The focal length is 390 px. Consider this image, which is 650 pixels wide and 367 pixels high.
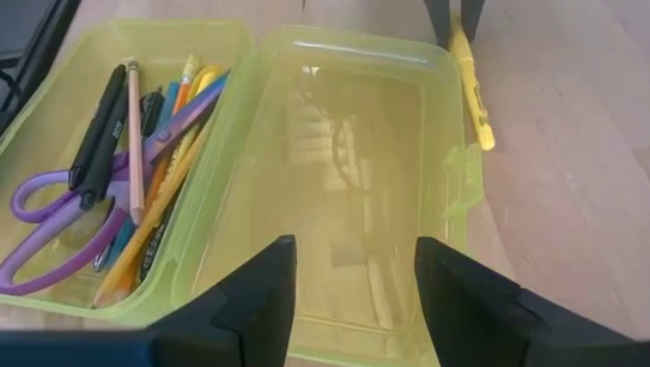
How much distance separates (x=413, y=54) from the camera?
0.283 metres

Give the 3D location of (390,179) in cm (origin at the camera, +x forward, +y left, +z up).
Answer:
(24.2, -4.1, 0.2)

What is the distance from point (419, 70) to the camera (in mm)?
287

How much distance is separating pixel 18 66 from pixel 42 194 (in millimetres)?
157

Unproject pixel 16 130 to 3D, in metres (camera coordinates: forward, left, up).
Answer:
(0.241, 0.195, 0.033)

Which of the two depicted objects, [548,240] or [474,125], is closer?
[548,240]

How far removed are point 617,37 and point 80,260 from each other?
392 mm

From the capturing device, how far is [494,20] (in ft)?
1.049

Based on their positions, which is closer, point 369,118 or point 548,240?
point 548,240

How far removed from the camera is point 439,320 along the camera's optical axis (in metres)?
0.088

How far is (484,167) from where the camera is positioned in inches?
9.55

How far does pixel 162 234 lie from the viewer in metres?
0.216

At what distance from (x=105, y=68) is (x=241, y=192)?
17.2 cm

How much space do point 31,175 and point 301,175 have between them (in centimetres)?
18.2

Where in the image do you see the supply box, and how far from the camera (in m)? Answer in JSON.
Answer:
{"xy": [346, 185], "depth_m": 0.243}

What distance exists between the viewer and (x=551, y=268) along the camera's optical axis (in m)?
0.203

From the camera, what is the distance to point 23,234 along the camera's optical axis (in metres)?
0.235

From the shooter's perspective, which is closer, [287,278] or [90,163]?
[287,278]
